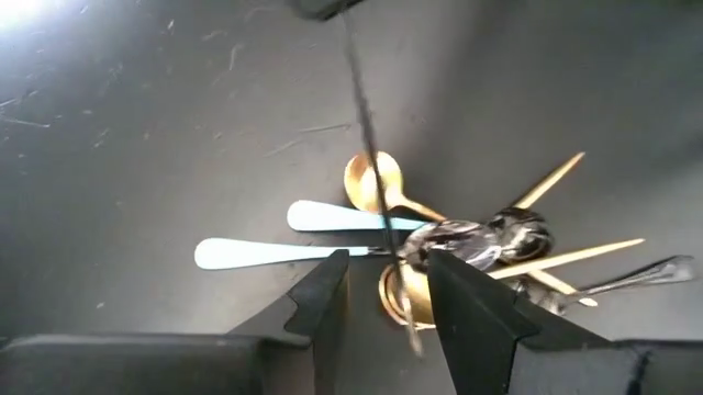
For alignment with the light blue spoon located at [313, 215], is a rightward move of the end effector required? no
I need the approach-axis distance from the fingertips to the light blue spoon located at [313, 215]. 4.1 inches
